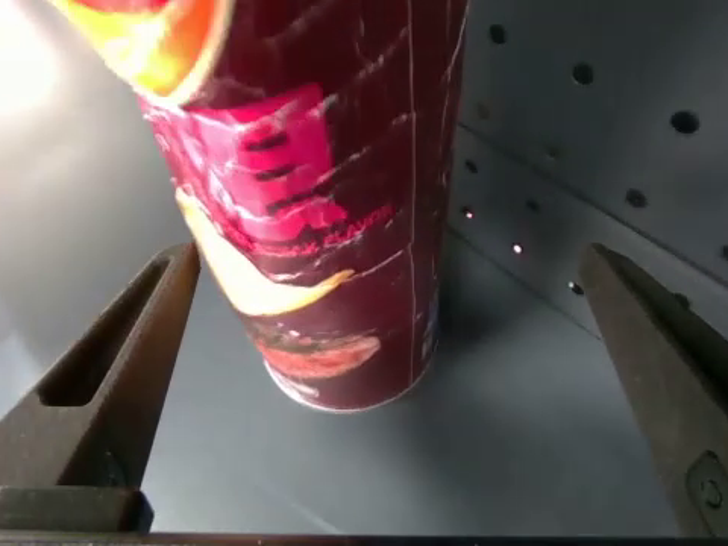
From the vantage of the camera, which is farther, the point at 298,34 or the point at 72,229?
the point at 72,229

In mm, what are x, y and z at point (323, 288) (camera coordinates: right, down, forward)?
(-9, 3, 106)

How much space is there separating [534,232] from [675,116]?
6.4 cm

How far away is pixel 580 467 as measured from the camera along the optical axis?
0.541ft

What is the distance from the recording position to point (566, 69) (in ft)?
0.381

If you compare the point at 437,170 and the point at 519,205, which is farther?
the point at 519,205

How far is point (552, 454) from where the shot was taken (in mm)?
168

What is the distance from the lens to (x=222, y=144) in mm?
73

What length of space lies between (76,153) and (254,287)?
208 mm

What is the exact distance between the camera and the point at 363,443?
0.573 feet

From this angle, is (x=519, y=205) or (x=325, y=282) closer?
(x=325, y=282)

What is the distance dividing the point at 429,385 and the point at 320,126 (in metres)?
0.130

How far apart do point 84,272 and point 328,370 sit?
14.1 cm

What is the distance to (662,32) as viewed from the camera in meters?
0.096

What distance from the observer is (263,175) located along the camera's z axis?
78mm

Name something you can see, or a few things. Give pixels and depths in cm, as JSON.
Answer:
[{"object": "can", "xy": [328, 228], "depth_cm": 9.1}]

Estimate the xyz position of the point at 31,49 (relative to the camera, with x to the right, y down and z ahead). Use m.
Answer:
(-0.213, -0.143, 0.310)

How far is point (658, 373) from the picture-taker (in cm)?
9.1
